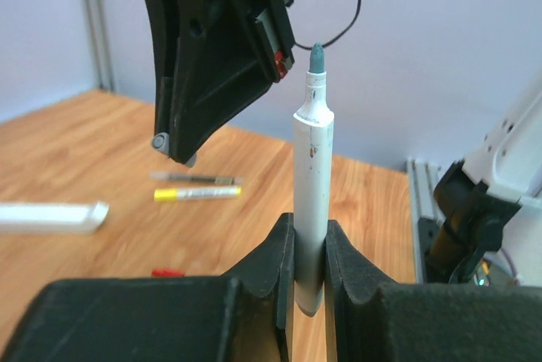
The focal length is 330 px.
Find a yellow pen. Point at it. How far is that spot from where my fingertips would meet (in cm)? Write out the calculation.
Where the fingertips would meet: pixel (310, 224), depth: about 14.9 cm
Yellow pen: pixel (227, 191), depth: about 49.4 cm
Ahead = object depth - fingertip depth = 49.4 - 14.9 = 34.5 cm
Right of the fingertips: about -12.8 cm
Down from the fingertips: about -0.7 cm
Distance = sqrt(ahead^2 + right^2 + down^2) = sqrt(34.5^2 + (-12.8)^2 + (-0.7)^2) = 36.8 cm
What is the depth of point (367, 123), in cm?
70.0
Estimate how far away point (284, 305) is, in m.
0.077
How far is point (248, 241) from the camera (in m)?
0.430
